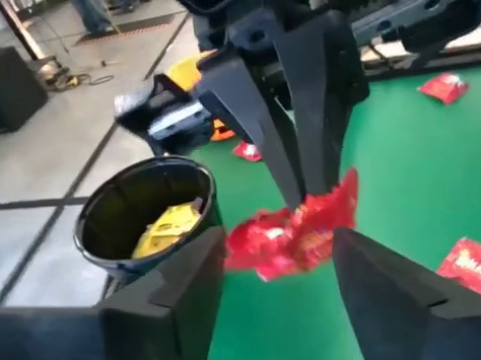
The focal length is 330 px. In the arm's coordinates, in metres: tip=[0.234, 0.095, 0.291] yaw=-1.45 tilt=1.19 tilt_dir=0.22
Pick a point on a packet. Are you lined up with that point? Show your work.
Packet: pixel (296, 233)
Spot straight below the gripper: below the image
Error right in the image ≈ 0.005 m
Error up in the image ≈ 0.013 m
Image right, in the arm's axes = (cos(yaw), sin(yaw)) = (cos(-1.45), sin(-1.45)) = (0.121, -0.993)
Image up, in the arm's axes = (-sin(yaw), cos(yaw)) = (0.993, 0.121)
Move = error right * image right + error up * image up = 0.005 * (0.121, -0.993) + 0.013 * (0.993, 0.121) = (0.014, -0.003) m
New position = tip + move = (0.234, 0.095) + (0.014, -0.003) = (0.248, 0.092) m
Length of the move = sqrt(0.014^2 + (-0.003)^2) = 0.014 m
Lined up (within 0.02 m)? 0.014 < 0.02, so yes
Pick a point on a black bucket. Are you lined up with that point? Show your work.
Black bucket: pixel (144, 217)
Spot straight below the gripper: below the image
Error right in the image ≈ -0.236 m
Error up in the image ≈ 0.262 m
Image right, in the arm's axes = (cos(yaw), sin(yaw)) = (cos(-1.45), sin(-1.45)) = (0.121, -0.993)
Image up, in the arm's axes = (-sin(yaw), cos(yaw)) = (0.993, 0.121)
Move = error right * image right + error up * image up = -0.236 * (0.121, -0.993) + 0.262 * (0.993, 0.121) = (0.232, 0.266) m
New position = tip + move = (0.234, 0.095) + (0.232, 0.266) = (0.466, 0.361) m
Length of the move = sqrt(0.232^2 + 0.266^2) = 0.353 m
Lined up (within 0.02 m)? 0.353 >= 0.02, so no
